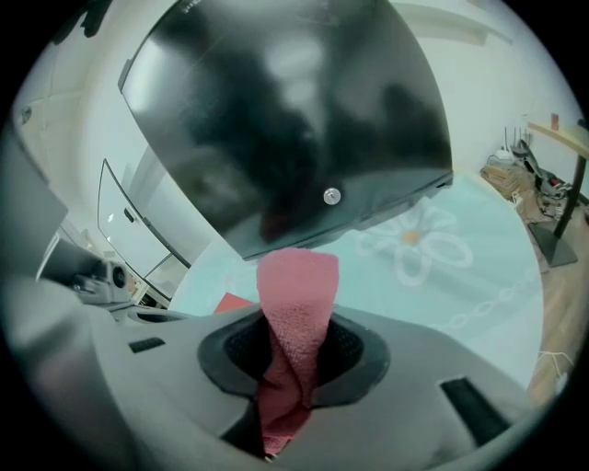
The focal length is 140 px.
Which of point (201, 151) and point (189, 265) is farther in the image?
point (189, 265)

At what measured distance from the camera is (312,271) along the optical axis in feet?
0.243

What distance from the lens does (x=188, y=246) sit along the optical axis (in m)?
1.093

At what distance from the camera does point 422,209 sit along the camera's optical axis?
0.489 ft

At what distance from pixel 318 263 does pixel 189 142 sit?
21.0cm

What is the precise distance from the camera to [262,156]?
0.143 meters

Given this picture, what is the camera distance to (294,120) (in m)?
0.119

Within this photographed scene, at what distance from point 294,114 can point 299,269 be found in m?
0.147

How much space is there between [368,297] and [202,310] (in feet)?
1.070

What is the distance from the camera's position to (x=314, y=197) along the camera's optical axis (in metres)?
0.167

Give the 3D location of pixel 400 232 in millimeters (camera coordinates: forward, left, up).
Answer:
(152, -134, 0)

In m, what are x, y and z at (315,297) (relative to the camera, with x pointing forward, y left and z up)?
(0.070, -0.010, -0.035)

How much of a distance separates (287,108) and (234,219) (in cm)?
16.3

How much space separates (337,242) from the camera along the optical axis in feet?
0.672

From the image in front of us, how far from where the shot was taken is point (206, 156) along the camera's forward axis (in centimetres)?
14.6

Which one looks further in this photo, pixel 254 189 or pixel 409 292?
pixel 254 189

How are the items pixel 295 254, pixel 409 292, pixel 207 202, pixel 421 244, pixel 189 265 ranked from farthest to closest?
pixel 189 265 > pixel 207 202 > pixel 421 244 > pixel 409 292 > pixel 295 254

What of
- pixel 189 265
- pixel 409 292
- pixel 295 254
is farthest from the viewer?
pixel 189 265

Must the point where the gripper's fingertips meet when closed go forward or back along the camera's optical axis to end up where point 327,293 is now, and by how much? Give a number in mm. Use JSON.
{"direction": "back", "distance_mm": 35}

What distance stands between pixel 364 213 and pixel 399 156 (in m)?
0.084

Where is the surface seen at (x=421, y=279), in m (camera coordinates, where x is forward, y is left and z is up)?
(0.102, -0.120, -0.045)

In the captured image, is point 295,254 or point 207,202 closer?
point 295,254

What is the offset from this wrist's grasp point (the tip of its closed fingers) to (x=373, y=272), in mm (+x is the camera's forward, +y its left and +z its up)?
(32, -93, 8)

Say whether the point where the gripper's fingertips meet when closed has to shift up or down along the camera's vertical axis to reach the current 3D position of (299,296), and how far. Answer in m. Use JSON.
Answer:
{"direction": "up", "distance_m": 0.019}

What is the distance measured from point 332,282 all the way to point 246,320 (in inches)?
2.08

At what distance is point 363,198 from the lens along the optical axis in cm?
16.2

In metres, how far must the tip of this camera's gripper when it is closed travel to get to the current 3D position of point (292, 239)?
0.111
